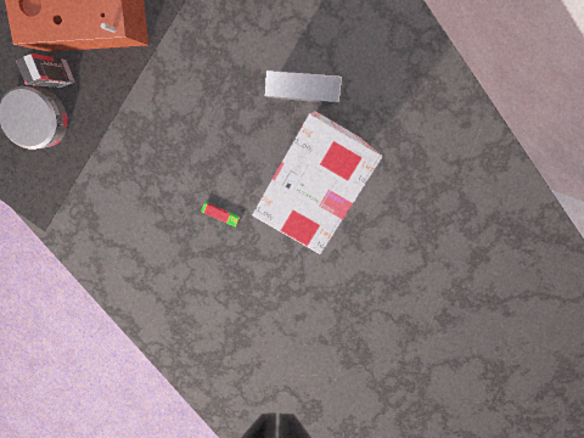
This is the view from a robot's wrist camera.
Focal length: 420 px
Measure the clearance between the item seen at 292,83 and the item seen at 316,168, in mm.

12

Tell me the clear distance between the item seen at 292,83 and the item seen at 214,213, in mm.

175

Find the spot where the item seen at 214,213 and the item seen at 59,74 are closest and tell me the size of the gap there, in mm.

247

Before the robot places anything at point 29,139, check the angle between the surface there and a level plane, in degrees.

1

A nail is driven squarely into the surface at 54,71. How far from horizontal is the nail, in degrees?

0

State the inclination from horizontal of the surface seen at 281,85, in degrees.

0

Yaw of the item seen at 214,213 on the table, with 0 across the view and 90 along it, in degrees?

23

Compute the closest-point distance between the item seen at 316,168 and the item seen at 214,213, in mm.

86

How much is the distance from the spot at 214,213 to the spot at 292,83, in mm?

233

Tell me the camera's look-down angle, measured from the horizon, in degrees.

75

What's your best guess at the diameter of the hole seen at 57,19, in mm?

12

